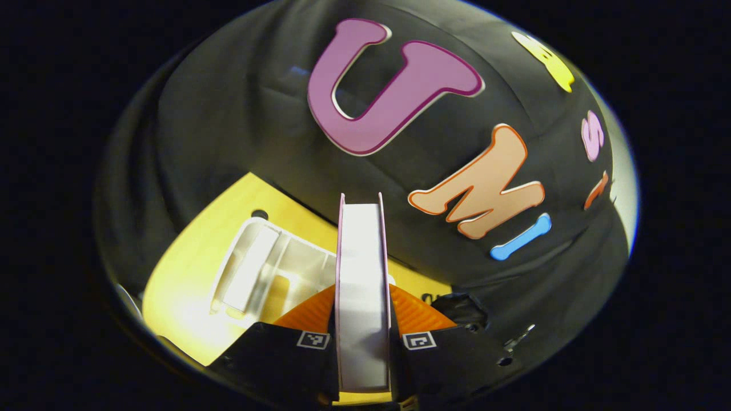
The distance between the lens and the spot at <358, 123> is 31.5 centimeters.
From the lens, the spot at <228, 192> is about 43.2 centimeters away.
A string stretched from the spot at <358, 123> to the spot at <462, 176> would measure 25.1 centimeters.
